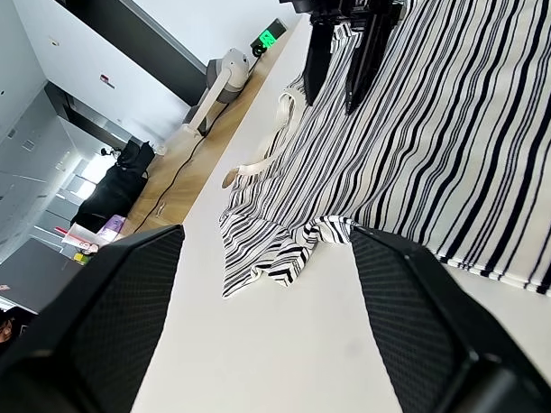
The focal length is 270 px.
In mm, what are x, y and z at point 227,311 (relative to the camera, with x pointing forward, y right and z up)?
(269, -48, -106)

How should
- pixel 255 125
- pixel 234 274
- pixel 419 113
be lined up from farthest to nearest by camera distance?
pixel 255 125 > pixel 234 274 > pixel 419 113

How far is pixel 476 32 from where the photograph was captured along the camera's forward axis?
22.2 centimetres

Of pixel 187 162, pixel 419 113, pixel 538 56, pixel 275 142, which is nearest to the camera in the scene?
pixel 538 56

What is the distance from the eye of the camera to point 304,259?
0.731 feet

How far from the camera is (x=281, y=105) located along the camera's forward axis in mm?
426

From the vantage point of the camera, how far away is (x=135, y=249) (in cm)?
7.0

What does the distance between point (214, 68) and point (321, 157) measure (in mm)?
654

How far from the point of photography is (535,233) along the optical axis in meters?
0.124

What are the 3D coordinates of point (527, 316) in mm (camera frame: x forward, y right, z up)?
(111, 104, -46)

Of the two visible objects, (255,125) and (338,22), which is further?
(255,125)

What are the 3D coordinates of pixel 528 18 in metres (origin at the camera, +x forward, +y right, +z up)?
(0.193, 0.176, 0.131)

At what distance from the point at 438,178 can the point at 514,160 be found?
0.036 meters

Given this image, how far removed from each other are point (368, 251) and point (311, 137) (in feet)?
0.869

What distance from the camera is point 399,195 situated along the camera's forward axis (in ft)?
0.606

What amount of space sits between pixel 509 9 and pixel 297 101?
243 millimetres

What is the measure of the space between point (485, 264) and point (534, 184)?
47mm

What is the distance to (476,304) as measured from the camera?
5.5 centimetres

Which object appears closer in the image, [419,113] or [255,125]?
[419,113]

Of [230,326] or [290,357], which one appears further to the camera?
[230,326]

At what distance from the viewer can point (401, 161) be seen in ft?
0.662

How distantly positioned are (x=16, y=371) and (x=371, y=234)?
86 mm

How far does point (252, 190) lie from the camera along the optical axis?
377 millimetres
